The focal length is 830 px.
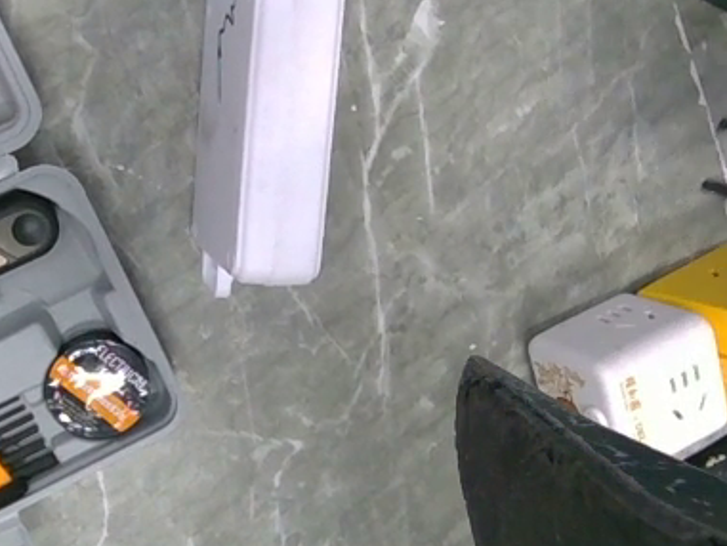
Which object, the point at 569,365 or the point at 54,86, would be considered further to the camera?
the point at 569,365

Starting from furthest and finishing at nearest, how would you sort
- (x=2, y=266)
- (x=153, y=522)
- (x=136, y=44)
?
(x=153, y=522) > (x=136, y=44) > (x=2, y=266)

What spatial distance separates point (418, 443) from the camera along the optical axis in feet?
1.315

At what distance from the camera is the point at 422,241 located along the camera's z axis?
1.242ft

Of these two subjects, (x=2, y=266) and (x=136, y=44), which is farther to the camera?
(x=136, y=44)

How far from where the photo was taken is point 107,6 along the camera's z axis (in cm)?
31.2

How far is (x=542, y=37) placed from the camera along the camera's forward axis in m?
0.377

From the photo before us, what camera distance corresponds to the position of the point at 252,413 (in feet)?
1.210

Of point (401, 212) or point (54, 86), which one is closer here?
point (54, 86)

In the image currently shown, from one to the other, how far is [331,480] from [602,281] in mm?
161

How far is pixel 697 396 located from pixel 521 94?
15.0 centimetres

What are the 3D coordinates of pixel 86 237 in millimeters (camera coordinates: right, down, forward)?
(-110, -14, 317)

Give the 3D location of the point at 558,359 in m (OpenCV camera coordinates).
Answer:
(0.085, 0.039, 0.383)

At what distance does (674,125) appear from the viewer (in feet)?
1.342

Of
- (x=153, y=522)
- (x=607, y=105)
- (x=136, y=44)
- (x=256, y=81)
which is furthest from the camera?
(x=607, y=105)

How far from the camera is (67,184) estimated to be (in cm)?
29.9

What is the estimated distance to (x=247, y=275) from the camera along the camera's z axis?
27.4 centimetres

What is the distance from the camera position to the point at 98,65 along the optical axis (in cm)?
31.5

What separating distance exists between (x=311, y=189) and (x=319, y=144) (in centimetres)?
1.5

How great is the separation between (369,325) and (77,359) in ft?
0.431

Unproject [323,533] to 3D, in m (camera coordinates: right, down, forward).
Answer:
(-0.020, 0.124, 0.395)

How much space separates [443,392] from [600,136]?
0.454ft

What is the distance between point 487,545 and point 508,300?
0.273 m
